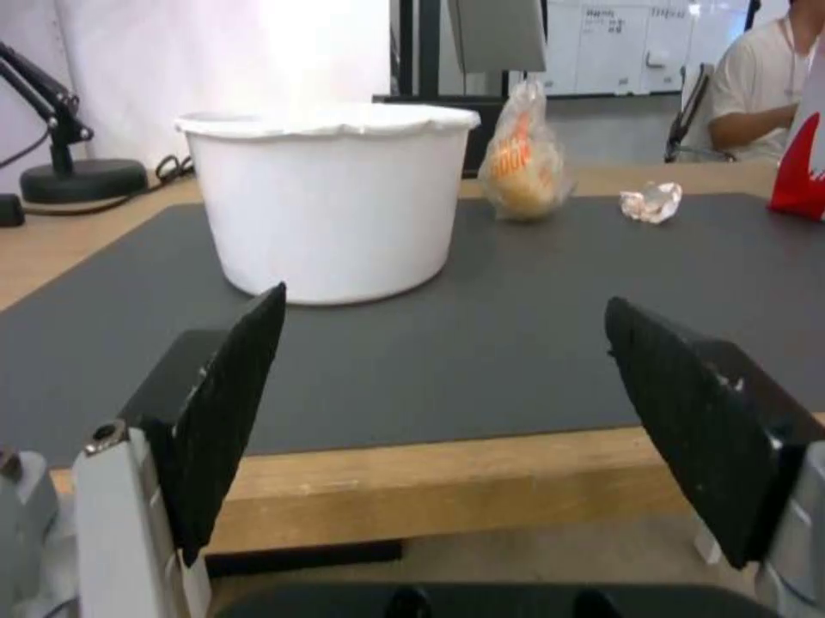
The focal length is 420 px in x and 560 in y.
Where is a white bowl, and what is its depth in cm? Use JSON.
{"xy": [331, 200], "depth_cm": 24.6}
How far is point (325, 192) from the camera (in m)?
0.24
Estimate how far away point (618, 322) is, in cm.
11.5
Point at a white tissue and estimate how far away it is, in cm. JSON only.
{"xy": [654, 204], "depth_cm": 44.6}
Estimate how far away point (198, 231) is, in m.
0.41
